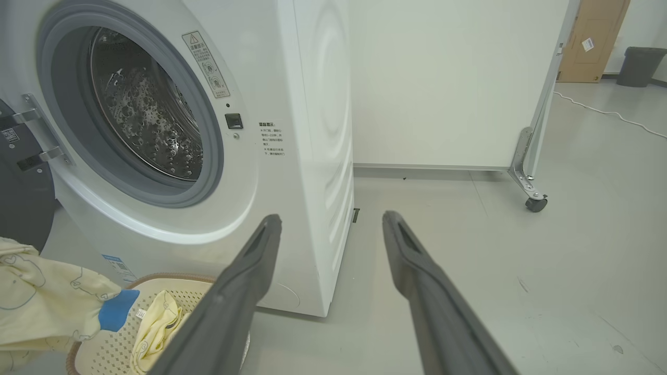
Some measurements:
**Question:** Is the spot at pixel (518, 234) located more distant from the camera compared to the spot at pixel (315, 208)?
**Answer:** yep

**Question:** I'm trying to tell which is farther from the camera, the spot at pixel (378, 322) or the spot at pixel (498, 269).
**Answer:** spot at pixel (498, 269)

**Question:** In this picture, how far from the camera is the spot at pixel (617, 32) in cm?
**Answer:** 204.3

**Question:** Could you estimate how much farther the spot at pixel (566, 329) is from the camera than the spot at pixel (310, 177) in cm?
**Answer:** 12.8

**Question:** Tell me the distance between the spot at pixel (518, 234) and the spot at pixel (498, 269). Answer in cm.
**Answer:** 17.7

